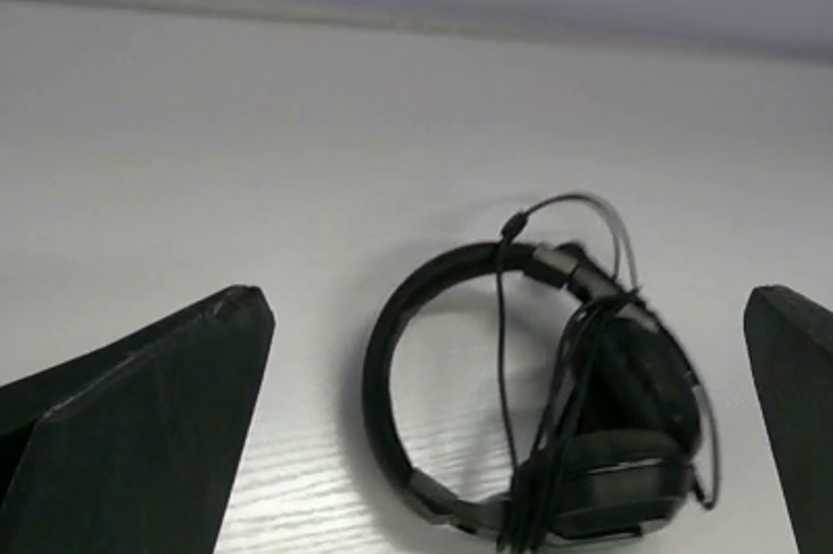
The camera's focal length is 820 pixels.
If we cropped this photo down to only its left half, would the earcup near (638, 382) still be in it?
no

Suppose the left side of the image were blacked out. Would the headphones be hidden?
no

